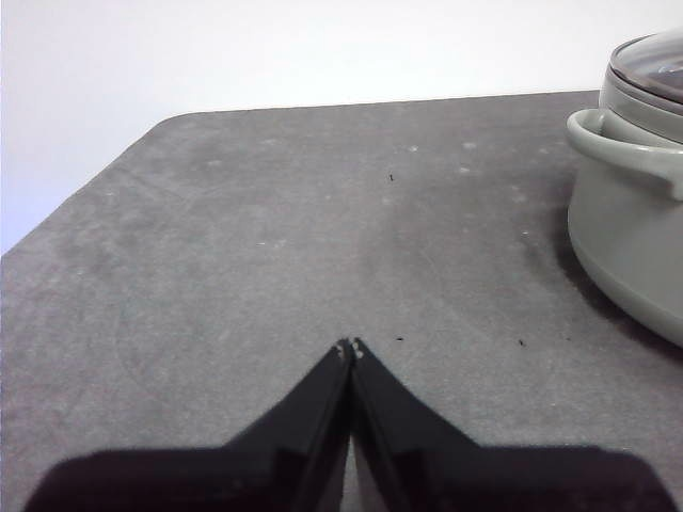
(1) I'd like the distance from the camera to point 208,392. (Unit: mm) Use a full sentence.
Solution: From the lens, point 208,392 is about 284 millimetres away.
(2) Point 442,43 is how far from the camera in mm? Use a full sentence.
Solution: Looking through the camera, point 442,43 is about 717 millimetres away.
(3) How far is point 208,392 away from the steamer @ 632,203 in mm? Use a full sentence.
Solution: The distance from point 208,392 to the steamer @ 632,203 is 257 millimetres.
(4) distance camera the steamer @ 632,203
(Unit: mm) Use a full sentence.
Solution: The scene depth at the steamer @ 632,203 is 259 millimetres.
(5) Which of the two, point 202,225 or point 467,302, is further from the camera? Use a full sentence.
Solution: Between point 202,225 and point 467,302, the object deeper in the scene is point 202,225.
